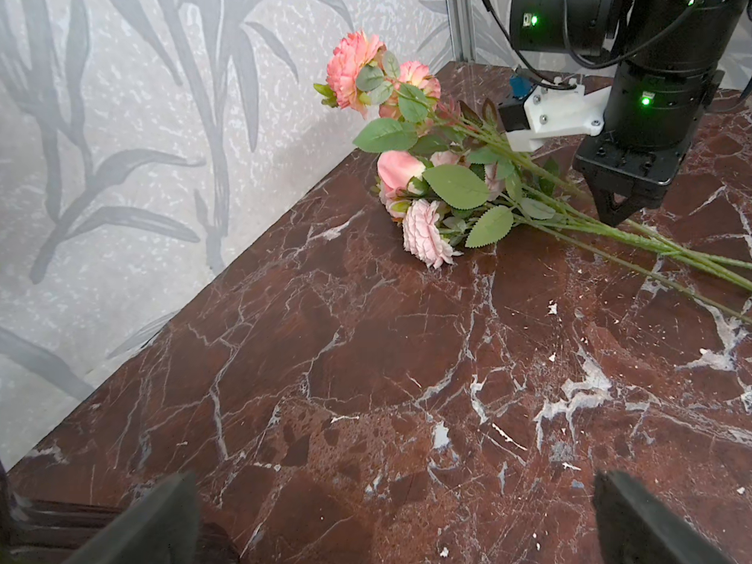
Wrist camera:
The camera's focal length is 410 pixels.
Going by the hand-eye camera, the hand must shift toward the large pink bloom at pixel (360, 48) up.
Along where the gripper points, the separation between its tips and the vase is 0.055 m.
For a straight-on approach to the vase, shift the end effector 0.182 m to the left and 0.107 m down.
